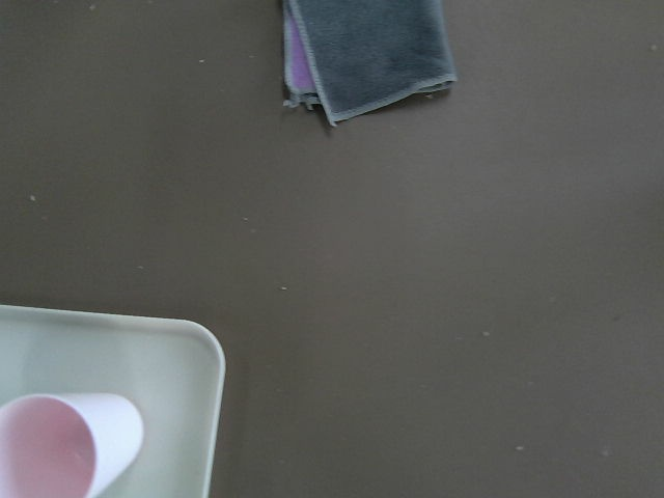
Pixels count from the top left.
1. How far away from the viewer does point 537,175 sit?
It's about 14.8 inches away.
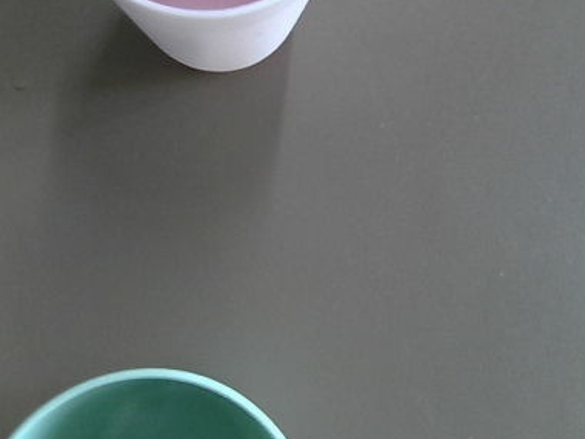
2. How far away from the viewer does point 558,375 sit?
It's about 9.8 inches away.
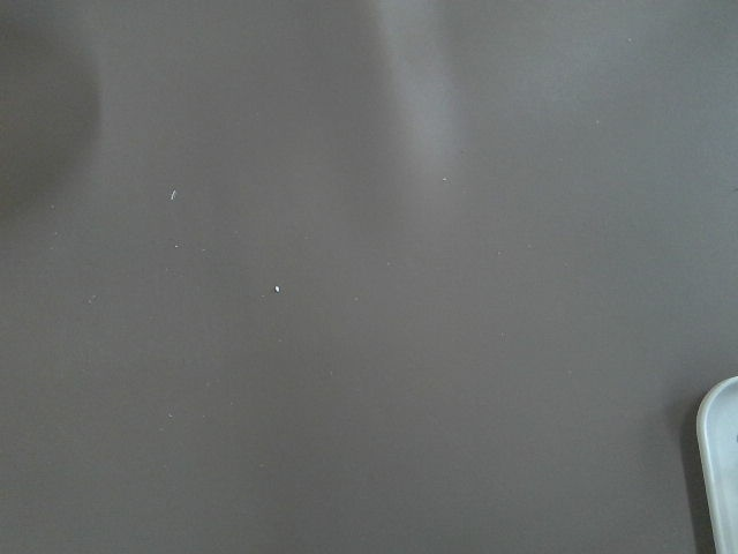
3. How far away from the viewer does point 13,28 sit?
It's about 15.5 inches away.
